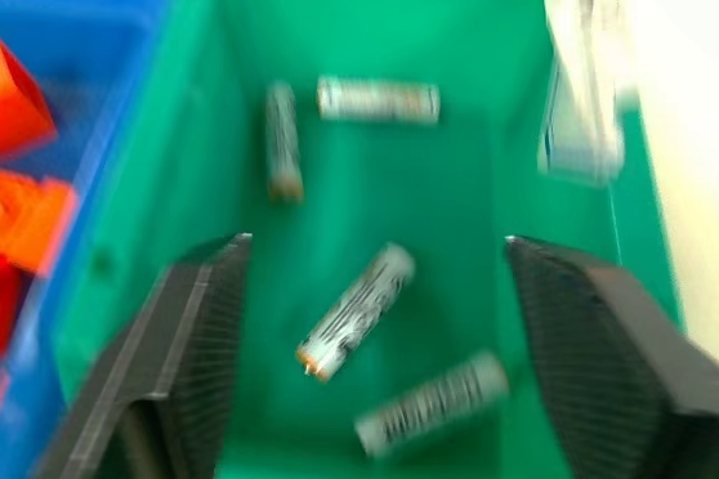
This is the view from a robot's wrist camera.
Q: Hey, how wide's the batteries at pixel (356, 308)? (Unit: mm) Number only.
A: 17
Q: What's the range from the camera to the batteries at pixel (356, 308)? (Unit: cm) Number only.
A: 19.5
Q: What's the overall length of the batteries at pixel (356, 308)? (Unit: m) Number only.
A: 0.064
